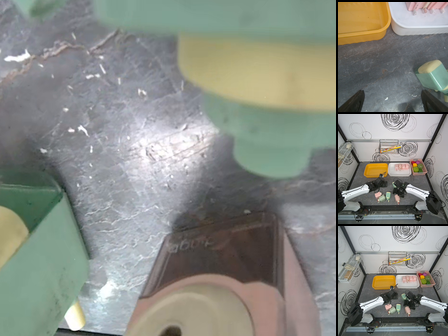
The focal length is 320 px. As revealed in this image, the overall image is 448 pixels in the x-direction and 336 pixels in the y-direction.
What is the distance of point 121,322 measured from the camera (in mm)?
209

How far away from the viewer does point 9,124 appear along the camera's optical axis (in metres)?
0.156

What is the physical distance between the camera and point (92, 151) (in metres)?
0.148

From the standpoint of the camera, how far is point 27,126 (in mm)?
153

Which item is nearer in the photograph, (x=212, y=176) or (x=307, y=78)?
(x=307, y=78)

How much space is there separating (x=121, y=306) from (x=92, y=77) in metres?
0.135

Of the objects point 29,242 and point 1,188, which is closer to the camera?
point 29,242

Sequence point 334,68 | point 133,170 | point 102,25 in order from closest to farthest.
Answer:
point 334,68 → point 102,25 → point 133,170

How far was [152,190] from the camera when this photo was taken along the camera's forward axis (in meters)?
0.149

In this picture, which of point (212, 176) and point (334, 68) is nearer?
point (334, 68)

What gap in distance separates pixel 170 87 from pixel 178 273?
2.59 inches

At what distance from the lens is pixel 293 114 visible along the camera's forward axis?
0.043m

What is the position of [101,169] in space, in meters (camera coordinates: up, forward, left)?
(-0.001, 0.151, 0.032)

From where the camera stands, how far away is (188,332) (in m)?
0.093

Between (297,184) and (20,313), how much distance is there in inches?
4.81

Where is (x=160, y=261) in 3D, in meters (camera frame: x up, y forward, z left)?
(-0.037, 0.134, 0.004)

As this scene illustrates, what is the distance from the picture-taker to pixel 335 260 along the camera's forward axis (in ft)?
0.448

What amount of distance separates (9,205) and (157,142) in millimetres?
73

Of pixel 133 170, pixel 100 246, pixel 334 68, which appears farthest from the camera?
pixel 100 246

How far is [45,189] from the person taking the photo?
0.161 metres

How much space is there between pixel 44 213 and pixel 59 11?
8.0cm

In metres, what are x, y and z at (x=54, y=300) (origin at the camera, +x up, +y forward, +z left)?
(-0.059, 0.150, 0.054)

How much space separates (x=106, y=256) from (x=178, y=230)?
0.051m
